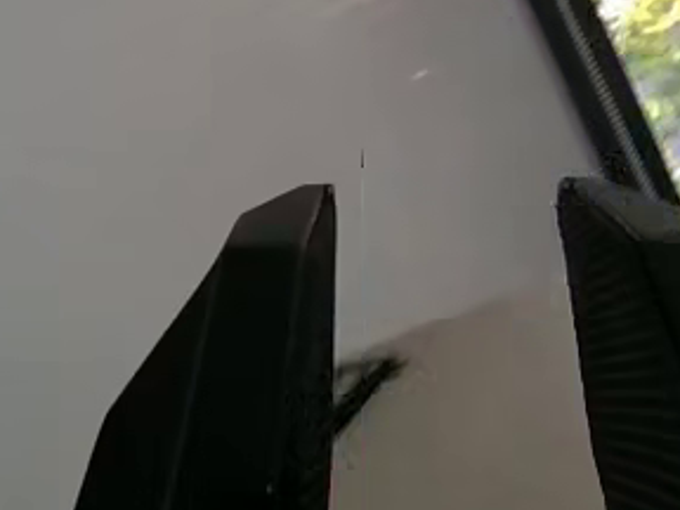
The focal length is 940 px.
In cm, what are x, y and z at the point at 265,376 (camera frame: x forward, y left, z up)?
(6.8, 0.5, -0.8)

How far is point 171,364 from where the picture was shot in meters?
0.073

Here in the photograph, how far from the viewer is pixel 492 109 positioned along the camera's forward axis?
33.86 inches

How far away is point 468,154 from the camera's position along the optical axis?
83.3 cm

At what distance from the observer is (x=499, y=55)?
0.856 metres

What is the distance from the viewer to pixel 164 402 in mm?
70

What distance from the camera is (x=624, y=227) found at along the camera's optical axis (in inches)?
3.15

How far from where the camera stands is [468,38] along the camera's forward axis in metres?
0.856

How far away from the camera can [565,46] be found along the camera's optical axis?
2.892 feet

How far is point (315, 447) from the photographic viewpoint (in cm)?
7.3
